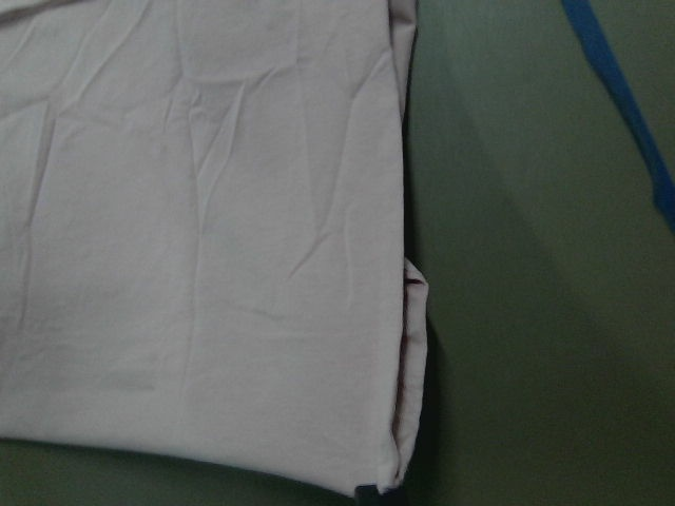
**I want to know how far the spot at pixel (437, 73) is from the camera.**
22.1 cm.

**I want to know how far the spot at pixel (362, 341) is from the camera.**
21.7 cm.

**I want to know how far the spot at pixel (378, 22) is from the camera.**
22.9 cm.

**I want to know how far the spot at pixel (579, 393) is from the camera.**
20.0 cm.

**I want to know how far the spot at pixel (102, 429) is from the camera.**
26.0 cm.

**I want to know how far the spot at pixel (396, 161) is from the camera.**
22.3 cm.

